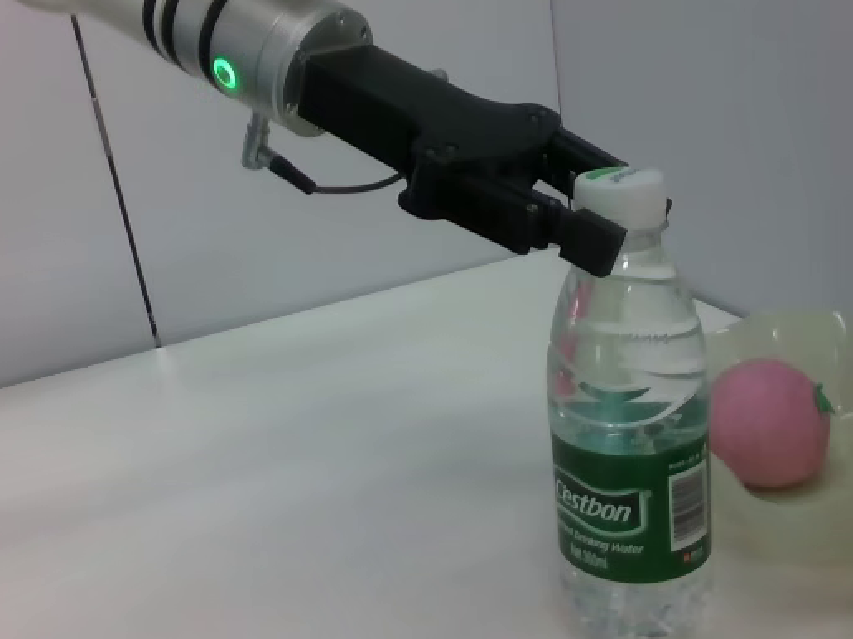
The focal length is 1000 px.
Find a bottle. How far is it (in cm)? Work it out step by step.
Location: (628, 363)
Endpoints: (548, 413), (706, 404)
Size in the image = √((706 - 548)² + (413 - 404)²) = 158 px
True size ≈ 5.9 cm
Distance from the camera = focal length × true size / size in the image = 1000 × 5.9 / 158 = 37.3 cm
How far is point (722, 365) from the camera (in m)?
0.572
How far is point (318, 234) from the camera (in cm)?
89.2
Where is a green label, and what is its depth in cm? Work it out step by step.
Location: (631, 512)
Endpoints: (557, 509), (708, 509)
Size in the image = 708 - 557 = 151 px
True size ≈ 5.8 cm
Distance from the camera = focal length × true size / size in the image = 1000 × 5.8 / 151 = 38.4 cm
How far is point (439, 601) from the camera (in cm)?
47.0
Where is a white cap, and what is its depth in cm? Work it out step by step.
Location: (628, 196)
Endpoints: (575, 199), (666, 199)
Size in the image = 666 - 575 = 91 px
True size ≈ 3.2 cm
Distance from the camera = focal length × true size / size in the image = 1000 × 3.2 / 91 = 35.2 cm
